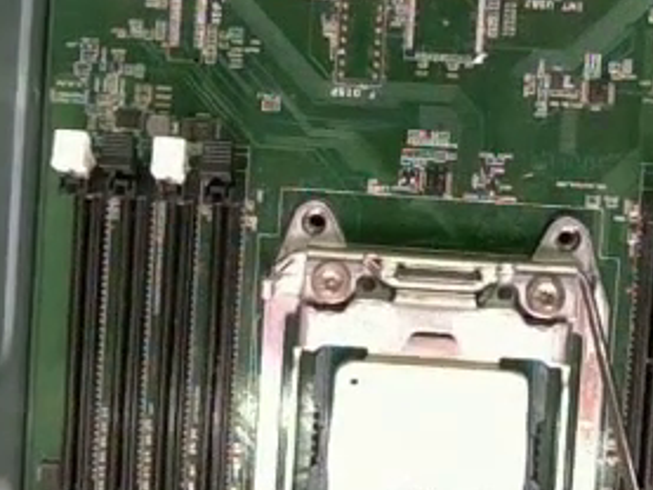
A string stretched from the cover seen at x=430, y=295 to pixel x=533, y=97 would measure five centimetres.
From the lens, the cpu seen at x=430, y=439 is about twenty centimetres away.
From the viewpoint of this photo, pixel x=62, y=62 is twenty-one centimetres away.
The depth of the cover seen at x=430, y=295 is twenty centimetres.
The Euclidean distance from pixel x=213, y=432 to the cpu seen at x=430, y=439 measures five centimetres.
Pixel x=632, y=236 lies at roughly twenty centimetres from the camera.
